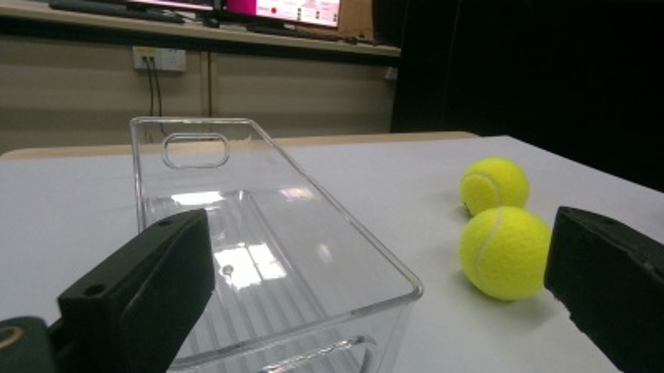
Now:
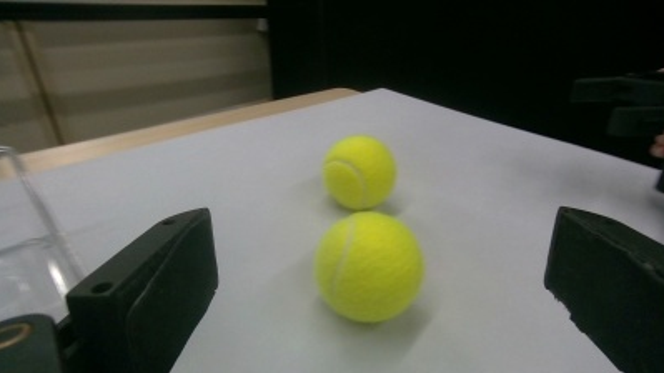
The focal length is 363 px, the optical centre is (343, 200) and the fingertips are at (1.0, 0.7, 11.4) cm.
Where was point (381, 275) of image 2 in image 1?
[524, 251]
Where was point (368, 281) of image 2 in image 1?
[512, 254]
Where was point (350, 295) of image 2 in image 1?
[493, 264]
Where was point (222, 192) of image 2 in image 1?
[367, 190]
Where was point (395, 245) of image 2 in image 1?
[538, 231]
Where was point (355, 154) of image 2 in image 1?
[495, 170]
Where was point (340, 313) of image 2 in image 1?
[476, 286]
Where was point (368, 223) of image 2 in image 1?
[515, 212]
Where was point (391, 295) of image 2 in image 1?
[529, 271]
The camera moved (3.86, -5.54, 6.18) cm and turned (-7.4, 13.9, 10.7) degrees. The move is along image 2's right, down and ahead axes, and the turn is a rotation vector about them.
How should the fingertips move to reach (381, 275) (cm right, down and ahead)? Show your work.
Same point in image 1: (524, 251)
Lens distortion: small
Corrected for the turn = (524, 251) rotated by (7.4, -13.9, -10.7) degrees = (425, 178)
Parallax in y = 178 - 275 = -97 px
Pixels from centre = 178 - 200 = -22 px
Depth = (focal length × move down - pixels from centre × move ahead) / parallax = (363 × (-5.54) - (-22) × 6.18) / (-97) = (-2011.02 - (-135.96)) / (-97) = -1875.06 / (-97) = 19.3 cm
Right of the camera = (x - centre x) × depth / focal length = (381 - 343) × 19.3 / 363 = 2.0 cm
Down from the camera = (y - centre y) × depth / focal length = (275 - 200) × 19.3 / 363 = 4.0 cm
Offset = (right, down, depth) - fingertips = (2.0, 4.0, 19.3) - (1.0, 0.7, 11.4) = (1.0, 3.3, 7.9) cm
Between the fingers? no
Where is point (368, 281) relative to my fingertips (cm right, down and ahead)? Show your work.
Same point in image 1: (512, 254)
Lens distortion: small
Corrected for the turn = (512, 254) rotated by (7.4, -13.9, -10.7) degrees = (416, 183)
Parallax in y = 183 - 281 = -98 px
Pixels from centre = 183 - 200 = -17 px
Depth = (focal length × move down - pixels from centre × move ahead) / parallax = (363 × (-5.54) - (-17) × 6.18) / (-98) = (-2011.02 - (-105.06)) / (-98) = -1905.96 / (-98) = 19.4 cm
Right of the camera = (x - centre x) × depth / focal length = (368 - 343) × 19.4 / 363 = 1.3 cm
Down from the camera = (y - centre y) × depth / focal length = (281 - 200) × 19.4 / 363 = 4.3 cm
Offset = (right, down, depth) - fingertips = (1.3, 4.3, 19.4) - (1.0, 0.7, 11.4) = (0.3, 3.6, 8.0) cm
Between the fingers? no
